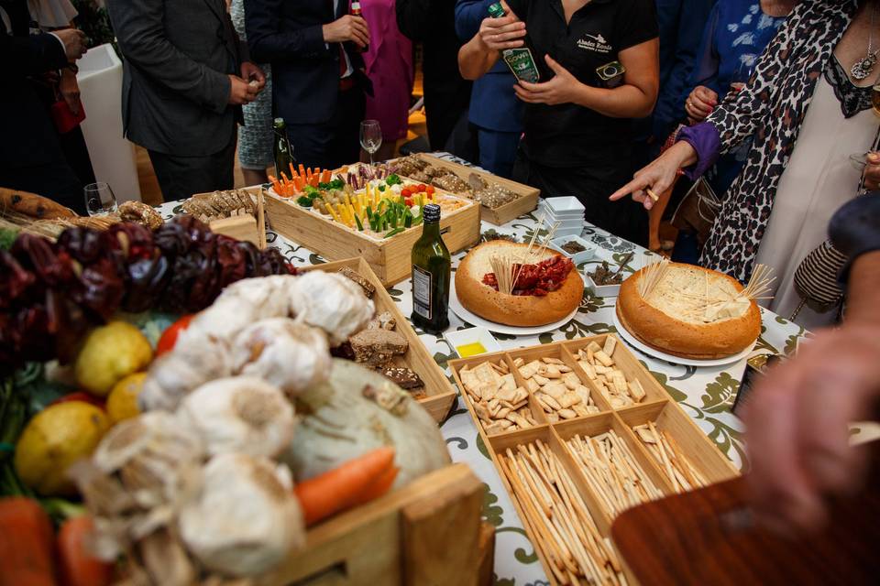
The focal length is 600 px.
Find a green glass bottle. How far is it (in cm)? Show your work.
Position in the image: (431, 275)
Edges: (431, 203), (431, 332)
Size in pixels = 332 - 203 = 129 px
Physical size: about 25.7 cm
Distance = focal length * physical size / size in pixels = 600 * 25.7 / 129 = 119.5 cm
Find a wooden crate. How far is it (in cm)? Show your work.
Position in the image: (363, 244)
Edges: (273, 228), (475, 243)
Size in pixels = sqrt((475 - 273)^2 + (243 - 228)^2) = 203 px
Physical size: about 49.9 cm
Distance = focal length * physical size / size in pixels = 600 * 49.9 / 203 = 147.5 cm
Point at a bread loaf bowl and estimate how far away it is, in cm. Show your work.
Position in the image: (689, 312)
Edges: (618, 301), (759, 323)
Size in pixels = sqrt((759 - 618)^2 + (323 - 301)^2) = 143 px
Physical size: about 28.2 cm
Distance = focal length * physical size / size in pixels = 600 * 28.2 / 143 = 118.3 cm
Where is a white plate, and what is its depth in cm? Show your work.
Position in the image: (676, 358)
Edges: (618, 332), (744, 358)
Size in pixels = sqrt((744 - 618)^2 + (358 - 332)^2) = 129 px
Physical size: about 25.4 cm
Distance = focal length * physical size / size in pixels = 600 * 25.4 / 129 = 118.1 cm
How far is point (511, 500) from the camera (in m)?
0.912
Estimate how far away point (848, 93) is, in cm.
143.1
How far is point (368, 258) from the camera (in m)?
1.381
